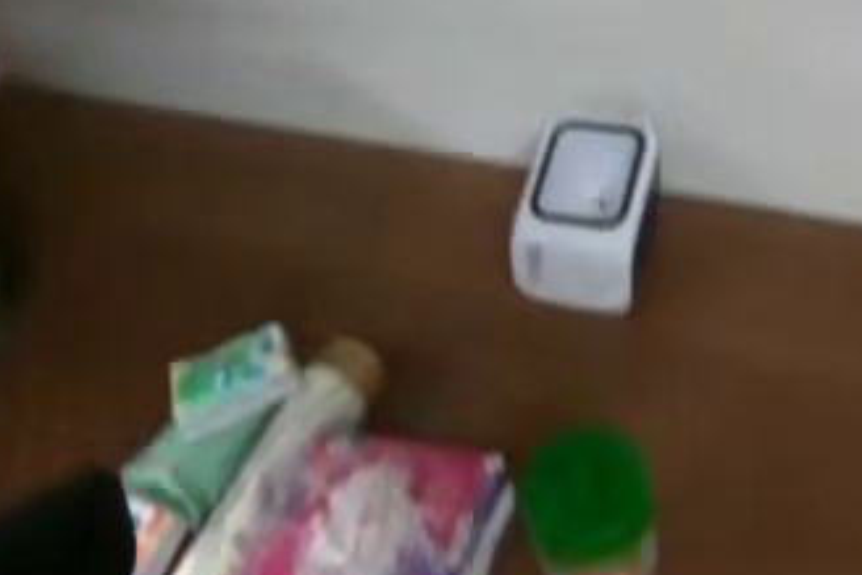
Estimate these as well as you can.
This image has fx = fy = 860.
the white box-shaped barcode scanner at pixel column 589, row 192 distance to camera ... 60.8 centimeters
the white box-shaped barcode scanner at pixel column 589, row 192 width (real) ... 9.3 centimeters
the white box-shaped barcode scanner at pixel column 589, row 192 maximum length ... 14.1 centimeters
